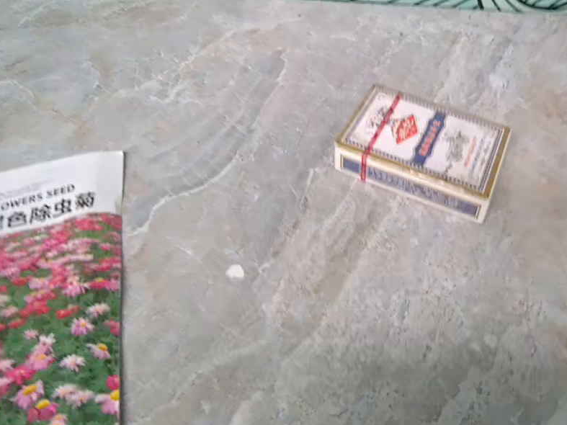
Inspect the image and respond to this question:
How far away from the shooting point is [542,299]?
0.719 ft

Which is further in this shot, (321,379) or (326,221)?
(326,221)

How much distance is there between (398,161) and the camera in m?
0.256

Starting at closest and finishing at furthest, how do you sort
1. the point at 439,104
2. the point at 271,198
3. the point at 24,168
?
the point at 271,198, the point at 24,168, the point at 439,104

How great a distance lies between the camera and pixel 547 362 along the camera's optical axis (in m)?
0.201

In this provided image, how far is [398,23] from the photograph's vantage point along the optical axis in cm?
37.7

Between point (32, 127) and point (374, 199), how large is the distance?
20.3 centimetres

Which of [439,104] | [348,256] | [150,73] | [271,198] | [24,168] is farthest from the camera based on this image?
[150,73]

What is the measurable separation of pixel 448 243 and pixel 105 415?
0.168 meters

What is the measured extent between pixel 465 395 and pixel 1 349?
19.2 cm

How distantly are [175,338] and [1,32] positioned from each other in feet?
0.892

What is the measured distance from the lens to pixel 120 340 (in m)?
0.223

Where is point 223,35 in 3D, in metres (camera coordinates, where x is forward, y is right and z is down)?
(0.368, -0.040, -0.123)

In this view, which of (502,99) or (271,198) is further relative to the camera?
(502,99)

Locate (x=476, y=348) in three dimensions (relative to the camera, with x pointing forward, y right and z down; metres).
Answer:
(0.207, 0.087, 0.056)

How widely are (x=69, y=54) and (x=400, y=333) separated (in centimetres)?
28.5

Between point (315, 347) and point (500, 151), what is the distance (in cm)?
14.8

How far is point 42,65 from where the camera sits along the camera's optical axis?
0.349 metres

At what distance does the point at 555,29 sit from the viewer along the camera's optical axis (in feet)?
1.200

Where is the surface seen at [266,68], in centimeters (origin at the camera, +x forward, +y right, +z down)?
(34.1, -0.9, -9.4)

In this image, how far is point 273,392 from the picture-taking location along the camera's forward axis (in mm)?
202

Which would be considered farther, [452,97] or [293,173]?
[452,97]

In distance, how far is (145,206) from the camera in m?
0.267
